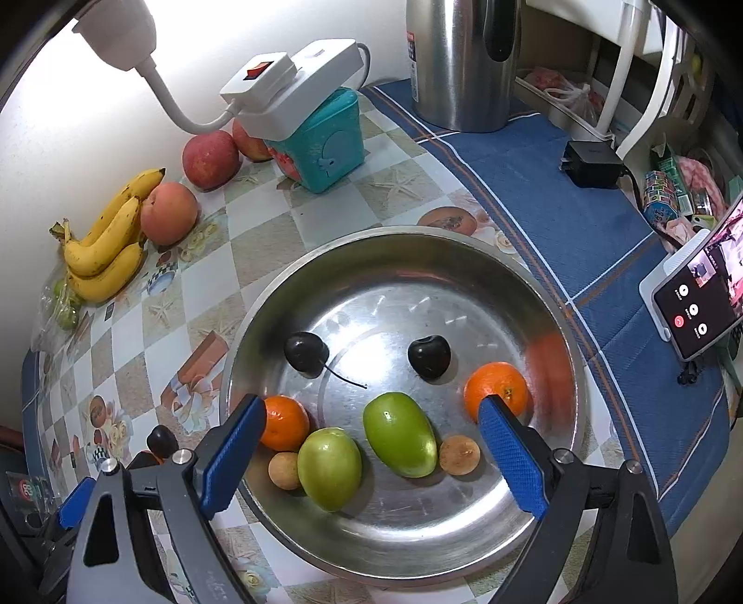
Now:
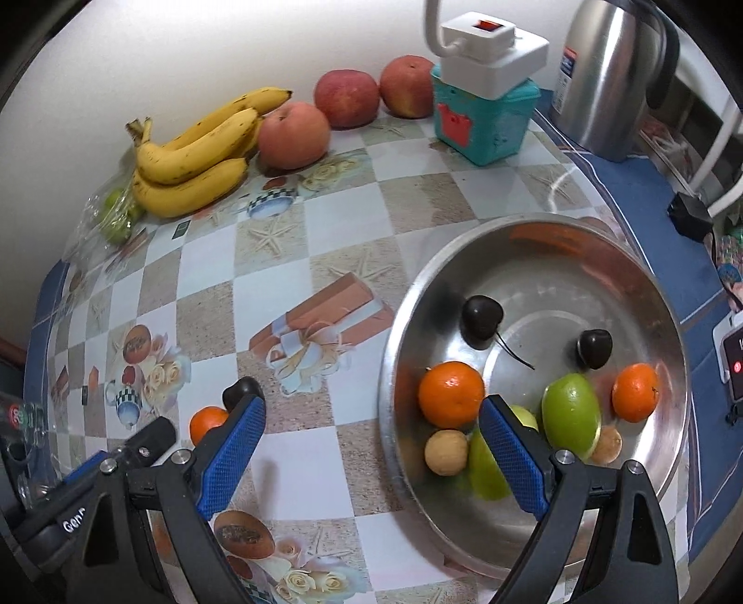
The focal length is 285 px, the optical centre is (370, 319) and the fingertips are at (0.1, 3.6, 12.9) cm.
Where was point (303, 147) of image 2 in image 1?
[172, 225]
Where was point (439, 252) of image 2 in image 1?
[254, 304]
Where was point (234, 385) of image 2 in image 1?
[151, 433]
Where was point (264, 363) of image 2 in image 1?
[171, 413]
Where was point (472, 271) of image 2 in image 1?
[299, 307]
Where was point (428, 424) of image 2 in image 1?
[268, 448]
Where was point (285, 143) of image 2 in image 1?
[157, 226]
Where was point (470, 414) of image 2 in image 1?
[291, 439]
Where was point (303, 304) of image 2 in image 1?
[186, 363]
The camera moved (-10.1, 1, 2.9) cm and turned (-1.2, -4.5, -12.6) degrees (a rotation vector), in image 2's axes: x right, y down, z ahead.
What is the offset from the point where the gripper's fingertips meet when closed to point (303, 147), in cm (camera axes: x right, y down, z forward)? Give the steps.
Match in image 1: (172, 225)
Lens distortion: too large to triangulate
Estimated depth ≈ 21.6 cm
Right of the camera ≈ -5.9 cm
Down from the camera ≈ -15.4 cm
From the fingertips = (right, down, depth) − fingertips = (-5.9, -15.4, 21.6) − (0.1, 3.6, 12.9) = (-6.0, -19.0, 8.7) cm
If I closed now, would that point be between the fingertips? no
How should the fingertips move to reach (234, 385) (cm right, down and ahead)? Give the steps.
Match in image 1: (151, 433)
Lens distortion: too large to triangulate
Estimated depth ≈ 16.0 cm
Right of the camera ≈ -8.4 cm
Down from the camera ≈ 4.1 cm
From the fingertips = (right, down, depth) − fingertips = (-8.4, 4.1, 16.0) − (0.1, 3.6, 12.9) = (-8.5, 0.5, 3.1) cm
If I closed now, would that point be between the fingertips? no
